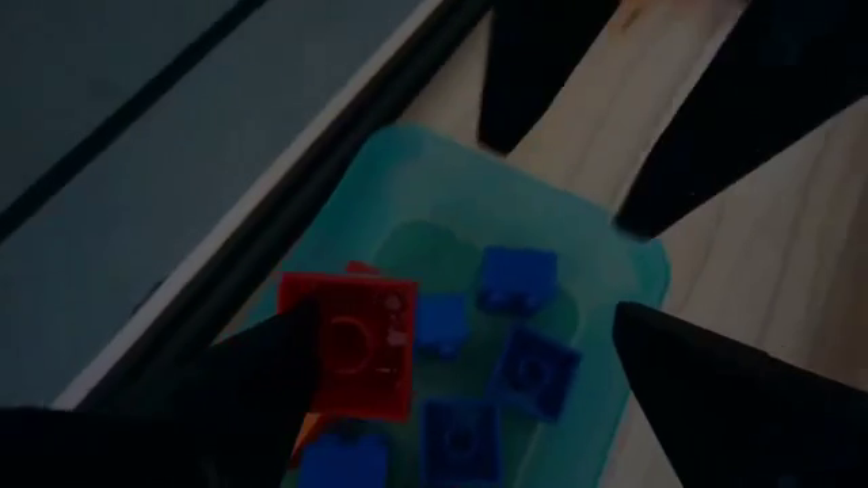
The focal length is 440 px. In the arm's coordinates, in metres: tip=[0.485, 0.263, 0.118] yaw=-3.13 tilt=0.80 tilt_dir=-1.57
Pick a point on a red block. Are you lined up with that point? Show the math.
Red block: at (366, 304)
Spot straight below the gripper: (458, 384)
Offset right in the picture ~ -0.026 m
Offset up in the picture ~ 0.001 m
Picture right, in the arm's axes = (cos(yaw), sin(yaw)) = (cos(-3.13), sin(-3.13)) = (-1.000, -0.012)
Picture up, in the arm's axes = (-sin(yaw), cos(yaw)) = (0.012, -1.000)
Move = offset right * picture right + offset up * picture up = -0.026 * (-1.000, -0.012) + 0.001 * (0.012, -1.000) = (0.026, -0.001) m
New position = tip + move = (0.485, 0.263) + (0.026, -0.001) = (0.511, 0.262) m
Distance to move = sqrt(0.026**2 + (-0.001)**2) = 0.026 m
Lined up (within 0.02 m)? 0.026 >= 0.02, so no
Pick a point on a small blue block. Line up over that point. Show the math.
Small blue block: at (520, 270)
Spot straight below the gripper: (458, 384)
Offset right in the picture ~ 0.025 m
Offset up in the picture ~ 0.043 m
Picture right, in the arm's axes = (cos(yaw), sin(yaw)) = (cos(-3.13), sin(-3.13)) = (-1.000, -0.012)
Picture up, in the arm's axes = (-sin(yaw), cos(yaw)) = (0.012, -1.000)
Move = offset right * picture right + offset up * picture up = 0.025 * (-1.000, -0.012) + 0.043 * (0.012, -1.000) = (-0.024, -0.043) m
New position = tip + move = (0.485, 0.263) + (-0.024, -0.043) = (0.461, 0.220) m
Distance to move = sqrt((-0.024)**2 + (-0.043)**2) = 0.049 m
Lined up before the move (within 0.02 m)? 0.049 >= 0.02, so no
